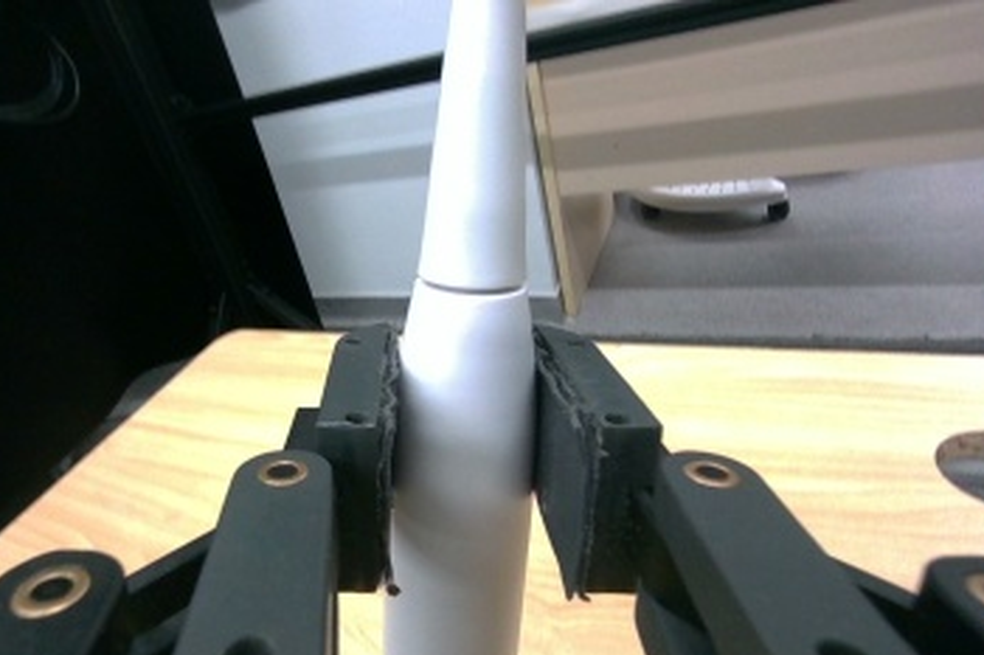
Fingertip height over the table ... 18.5 centimeters
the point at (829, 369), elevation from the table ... 0.0 centimeters
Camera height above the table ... 24.9 centimeters
